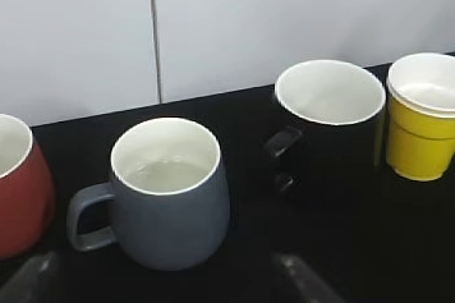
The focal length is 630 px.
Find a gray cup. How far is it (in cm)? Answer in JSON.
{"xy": [151, 225], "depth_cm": 43.4}
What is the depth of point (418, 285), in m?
0.440
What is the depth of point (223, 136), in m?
0.584
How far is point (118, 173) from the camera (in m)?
0.431
